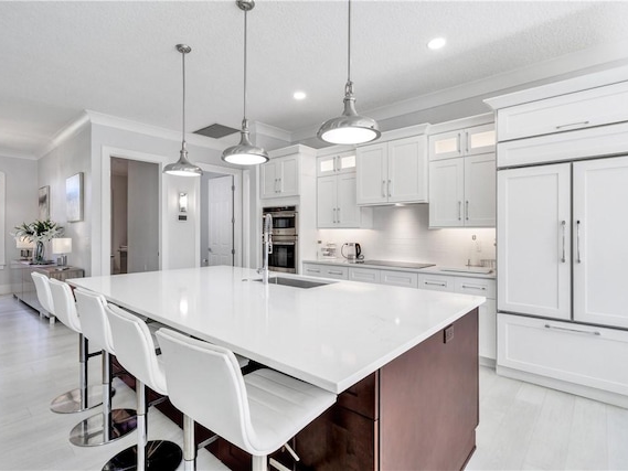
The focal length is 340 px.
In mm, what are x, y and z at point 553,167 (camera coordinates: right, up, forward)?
(1875, 537, 2721)

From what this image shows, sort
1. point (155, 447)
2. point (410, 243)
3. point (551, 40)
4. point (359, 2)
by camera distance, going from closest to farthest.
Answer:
point (155, 447) → point (359, 2) → point (551, 40) → point (410, 243)

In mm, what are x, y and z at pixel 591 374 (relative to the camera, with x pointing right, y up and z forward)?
(2065, -1039, 2598)

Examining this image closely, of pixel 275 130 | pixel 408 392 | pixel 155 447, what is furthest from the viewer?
pixel 275 130

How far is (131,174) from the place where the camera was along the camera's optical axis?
603cm

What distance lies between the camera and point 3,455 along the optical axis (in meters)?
1.88

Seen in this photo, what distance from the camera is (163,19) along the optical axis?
7.99 feet

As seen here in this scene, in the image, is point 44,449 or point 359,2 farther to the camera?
point 359,2

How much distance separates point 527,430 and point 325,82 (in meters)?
3.37

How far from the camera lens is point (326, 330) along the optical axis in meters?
1.33

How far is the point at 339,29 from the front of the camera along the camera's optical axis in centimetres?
260

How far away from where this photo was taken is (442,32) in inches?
105

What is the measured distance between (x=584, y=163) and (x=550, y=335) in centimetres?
136

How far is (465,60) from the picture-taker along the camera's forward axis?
313 centimetres

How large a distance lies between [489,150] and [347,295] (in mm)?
2247

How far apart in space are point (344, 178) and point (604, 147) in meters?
2.58

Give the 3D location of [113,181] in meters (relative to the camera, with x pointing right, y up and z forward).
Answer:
(-4.95, 1.33, 8.17)

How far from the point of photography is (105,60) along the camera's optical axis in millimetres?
2987

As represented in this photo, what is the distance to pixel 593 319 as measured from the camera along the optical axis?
8.47 feet

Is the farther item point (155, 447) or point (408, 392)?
point (155, 447)

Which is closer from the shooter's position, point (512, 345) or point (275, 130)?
point (512, 345)

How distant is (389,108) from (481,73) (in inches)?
44.8

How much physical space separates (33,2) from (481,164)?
380 cm
